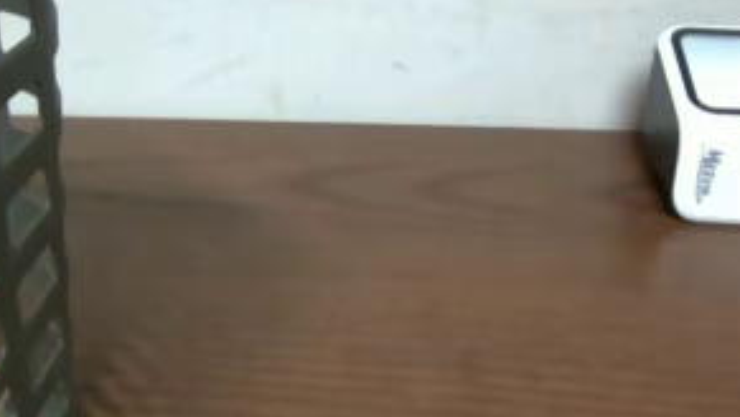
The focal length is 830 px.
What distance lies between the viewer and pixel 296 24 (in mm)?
588

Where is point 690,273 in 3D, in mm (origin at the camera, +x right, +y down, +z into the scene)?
(176, 36, 452)

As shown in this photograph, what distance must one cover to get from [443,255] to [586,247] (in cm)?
8.3

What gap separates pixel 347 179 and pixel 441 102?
117 millimetres

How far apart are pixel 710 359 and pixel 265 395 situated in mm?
208

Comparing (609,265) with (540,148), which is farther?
(540,148)

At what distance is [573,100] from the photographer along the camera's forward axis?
24.12 inches

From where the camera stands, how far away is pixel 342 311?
0.411 m

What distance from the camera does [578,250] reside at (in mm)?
468

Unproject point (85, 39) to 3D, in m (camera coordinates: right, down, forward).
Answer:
(-0.201, -0.118, 0.593)

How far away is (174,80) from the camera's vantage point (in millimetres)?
606

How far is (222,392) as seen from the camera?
13.97 inches

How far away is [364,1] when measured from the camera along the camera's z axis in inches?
22.84

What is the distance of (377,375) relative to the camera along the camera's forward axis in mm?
368

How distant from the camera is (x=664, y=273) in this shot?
45.1 centimetres

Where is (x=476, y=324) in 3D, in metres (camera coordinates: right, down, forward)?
(0.052, 0.057, 0.403)

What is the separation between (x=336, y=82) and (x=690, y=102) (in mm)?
244

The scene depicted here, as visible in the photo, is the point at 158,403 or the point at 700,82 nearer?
the point at 158,403

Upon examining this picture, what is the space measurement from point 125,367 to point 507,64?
357 millimetres

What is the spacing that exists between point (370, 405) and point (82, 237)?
0.211 meters

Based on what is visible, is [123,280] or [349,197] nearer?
[123,280]

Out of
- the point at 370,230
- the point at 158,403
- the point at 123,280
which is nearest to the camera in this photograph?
the point at 158,403

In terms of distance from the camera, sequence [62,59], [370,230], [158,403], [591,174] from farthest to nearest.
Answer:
[62,59]
[591,174]
[370,230]
[158,403]
